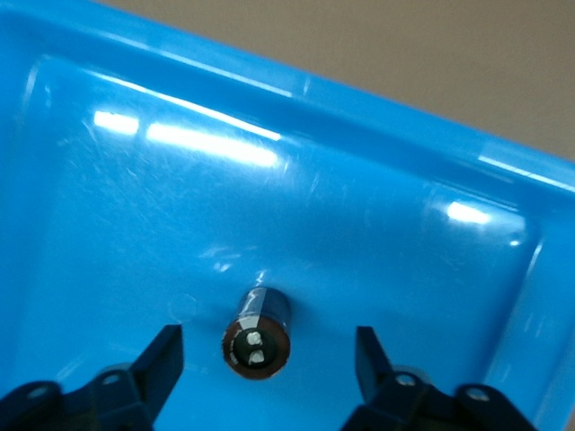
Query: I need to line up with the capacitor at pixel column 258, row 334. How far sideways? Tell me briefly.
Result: Roughly 0.3 cm left.
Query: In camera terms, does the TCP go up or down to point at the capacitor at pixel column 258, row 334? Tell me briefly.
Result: Move the hand up.
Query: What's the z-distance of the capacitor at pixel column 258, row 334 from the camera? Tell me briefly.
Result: Roughly 14.8 cm.
